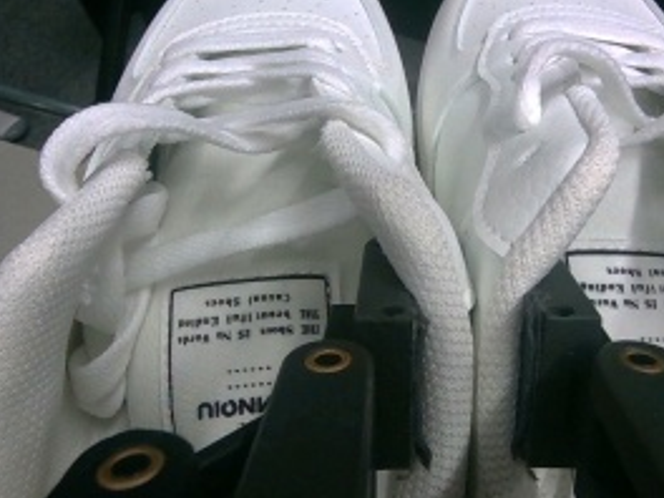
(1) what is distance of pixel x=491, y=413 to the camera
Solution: 0.08 meters from the camera.
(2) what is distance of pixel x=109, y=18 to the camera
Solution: 1.39 meters from the camera.
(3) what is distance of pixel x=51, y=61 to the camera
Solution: 1.63 meters from the camera.
